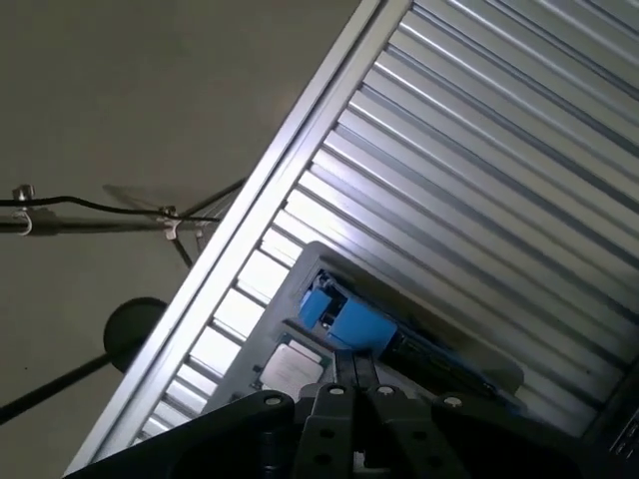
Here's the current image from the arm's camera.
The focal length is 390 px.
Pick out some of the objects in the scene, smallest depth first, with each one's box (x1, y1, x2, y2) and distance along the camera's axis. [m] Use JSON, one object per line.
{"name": "blue and black device", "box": [299, 270, 514, 405], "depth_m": 0.176}
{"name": "white computer chip", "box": [260, 344, 323, 399], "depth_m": 0.316}
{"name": "metal tripod stand", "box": [0, 180, 244, 267], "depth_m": 0.412}
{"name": "black round base", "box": [103, 297, 167, 373], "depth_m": 1.138}

